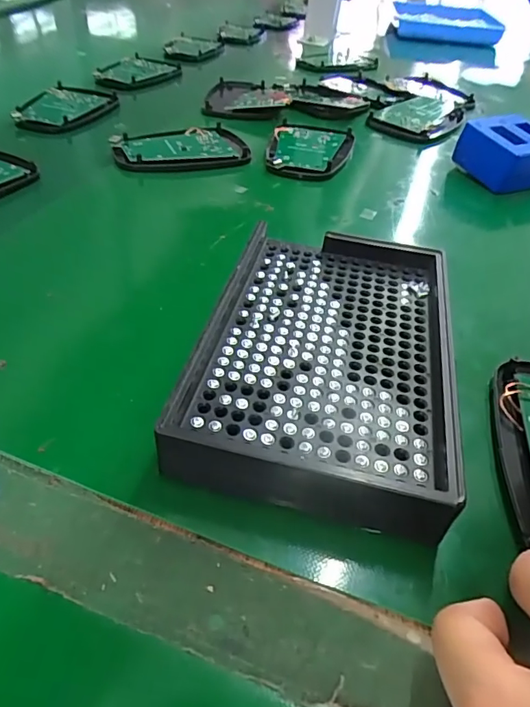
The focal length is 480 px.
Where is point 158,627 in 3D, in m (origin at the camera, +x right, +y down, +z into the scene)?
(-0.028, 0.071, 0.125)

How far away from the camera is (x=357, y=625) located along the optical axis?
0.131 meters

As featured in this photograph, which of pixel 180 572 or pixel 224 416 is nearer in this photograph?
pixel 180 572

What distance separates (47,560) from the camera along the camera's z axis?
135mm

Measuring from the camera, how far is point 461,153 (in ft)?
1.181

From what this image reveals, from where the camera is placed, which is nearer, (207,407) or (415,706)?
(415,706)

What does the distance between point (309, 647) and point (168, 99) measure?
1.652ft

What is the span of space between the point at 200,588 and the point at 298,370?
0.263ft

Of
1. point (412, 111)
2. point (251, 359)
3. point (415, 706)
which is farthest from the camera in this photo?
point (412, 111)

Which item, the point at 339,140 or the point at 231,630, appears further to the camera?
the point at 339,140

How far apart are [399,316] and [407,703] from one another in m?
0.136

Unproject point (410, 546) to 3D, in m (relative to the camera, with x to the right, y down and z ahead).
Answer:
(0.043, 0.057, 0.146)

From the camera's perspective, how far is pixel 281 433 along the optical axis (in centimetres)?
15.8

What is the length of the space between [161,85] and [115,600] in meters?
0.492

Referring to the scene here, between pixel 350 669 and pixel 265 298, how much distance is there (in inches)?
5.38

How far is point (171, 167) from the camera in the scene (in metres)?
0.330

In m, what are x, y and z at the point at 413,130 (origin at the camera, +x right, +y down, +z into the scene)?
(0.127, -0.191, 0.416)

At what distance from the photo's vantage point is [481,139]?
341mm

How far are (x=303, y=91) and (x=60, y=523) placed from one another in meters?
0.477

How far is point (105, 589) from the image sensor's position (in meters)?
0.131

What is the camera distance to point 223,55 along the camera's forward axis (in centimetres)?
60.3

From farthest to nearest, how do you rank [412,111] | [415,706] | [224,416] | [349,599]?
[412,111] → [224,416] → [349,599] → [415,706]

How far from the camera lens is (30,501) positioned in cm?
14.8
